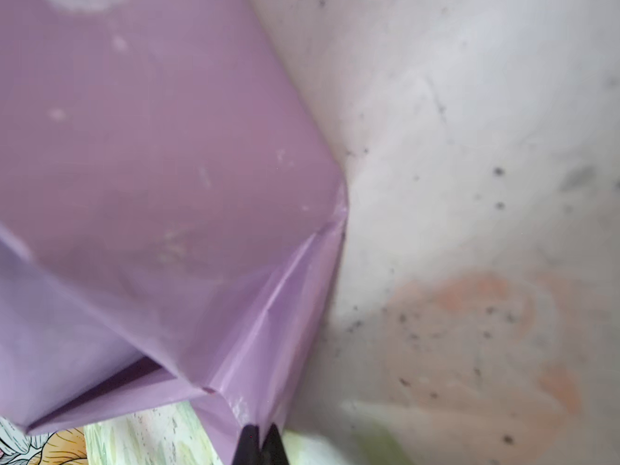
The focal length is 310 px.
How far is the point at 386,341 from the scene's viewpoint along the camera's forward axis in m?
0.08

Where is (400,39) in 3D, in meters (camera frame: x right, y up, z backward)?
(0.017, 0.036, -0.072)

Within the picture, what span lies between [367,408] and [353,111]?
70 millimetres

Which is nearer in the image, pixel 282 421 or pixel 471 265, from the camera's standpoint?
pixel 471 265

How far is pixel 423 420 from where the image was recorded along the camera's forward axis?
75 millimetres

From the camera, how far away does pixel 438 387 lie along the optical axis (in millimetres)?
72

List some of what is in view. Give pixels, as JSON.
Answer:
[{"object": "paper", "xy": [256, 335]}]

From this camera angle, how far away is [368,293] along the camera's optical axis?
0.08 meters

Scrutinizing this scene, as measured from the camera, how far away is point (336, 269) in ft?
0.29

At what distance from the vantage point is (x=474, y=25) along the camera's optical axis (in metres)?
0.06

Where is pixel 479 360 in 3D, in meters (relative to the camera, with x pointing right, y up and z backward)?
(0.033, -0.024, -0.067)

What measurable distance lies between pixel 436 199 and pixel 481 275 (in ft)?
0.05

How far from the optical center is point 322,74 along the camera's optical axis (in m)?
0.08

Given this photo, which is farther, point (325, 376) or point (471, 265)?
point (325, 376)

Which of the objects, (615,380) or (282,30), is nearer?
(615,380)

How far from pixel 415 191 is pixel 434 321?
26 millimetres

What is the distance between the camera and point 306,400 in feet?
0.33
